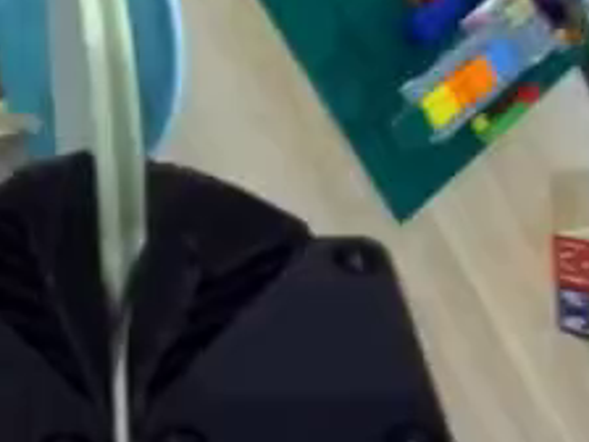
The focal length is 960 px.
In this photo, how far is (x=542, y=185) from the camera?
607 mm

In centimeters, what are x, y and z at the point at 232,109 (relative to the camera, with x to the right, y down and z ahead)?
(-3.2, -5.7, 49.2)

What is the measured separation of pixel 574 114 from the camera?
0.61 meters

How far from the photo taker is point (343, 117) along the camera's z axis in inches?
20.66

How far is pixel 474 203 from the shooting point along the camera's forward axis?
0.58 metres

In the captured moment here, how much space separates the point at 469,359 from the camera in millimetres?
595

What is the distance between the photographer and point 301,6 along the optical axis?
0.50 metres

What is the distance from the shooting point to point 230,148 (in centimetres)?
49.4

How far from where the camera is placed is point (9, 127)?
416 mm

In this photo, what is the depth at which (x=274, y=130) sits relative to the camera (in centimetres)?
50.7
